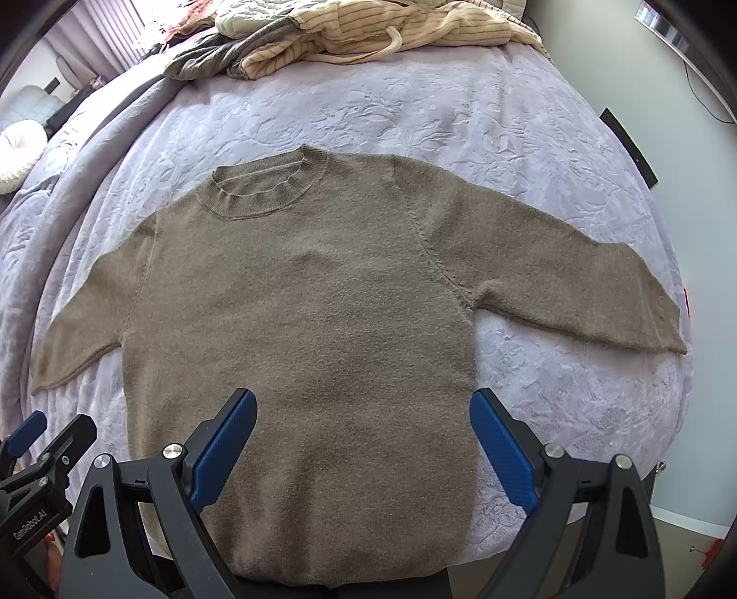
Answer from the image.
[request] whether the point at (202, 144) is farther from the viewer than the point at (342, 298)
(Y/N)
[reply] Y.
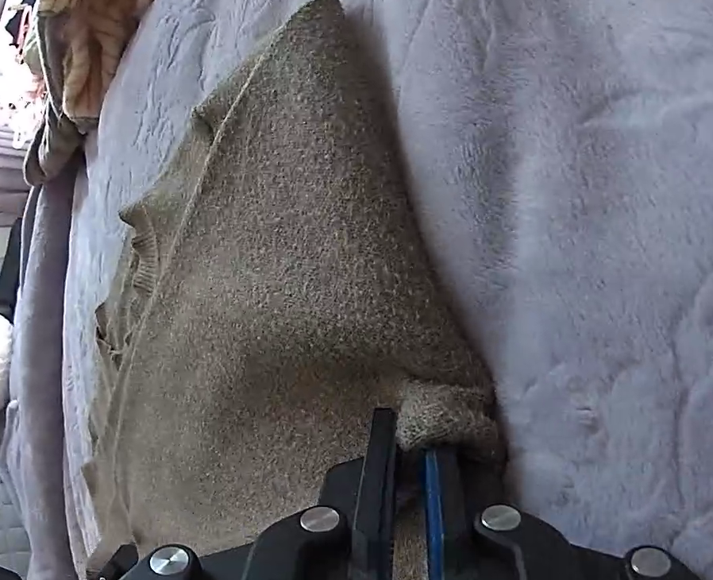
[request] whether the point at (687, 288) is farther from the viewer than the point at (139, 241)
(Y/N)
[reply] N.
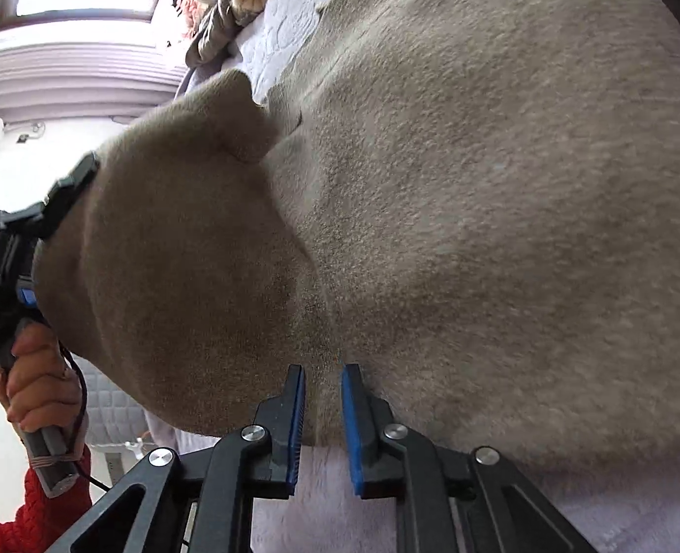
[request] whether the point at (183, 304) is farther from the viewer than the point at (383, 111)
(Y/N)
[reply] Y.
